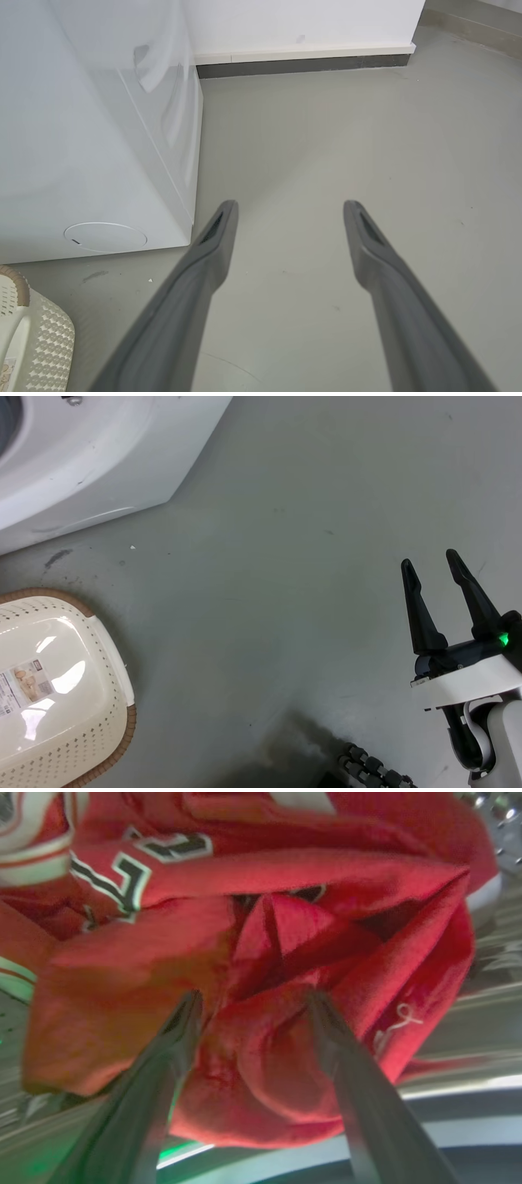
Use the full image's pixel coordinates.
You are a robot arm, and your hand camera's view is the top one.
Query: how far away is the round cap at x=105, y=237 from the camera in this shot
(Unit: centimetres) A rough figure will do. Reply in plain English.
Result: Around 45 centimetres.
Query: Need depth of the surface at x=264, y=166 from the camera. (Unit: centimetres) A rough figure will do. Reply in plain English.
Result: I'd estimate 64 centimetres.
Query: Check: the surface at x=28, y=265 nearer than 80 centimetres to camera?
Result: Yes.
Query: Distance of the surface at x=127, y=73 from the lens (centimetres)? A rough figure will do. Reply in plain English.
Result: Roughly 31 centimetres.
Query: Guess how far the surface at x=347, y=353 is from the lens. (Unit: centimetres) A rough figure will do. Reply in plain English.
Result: 41 centimetres from the camera.
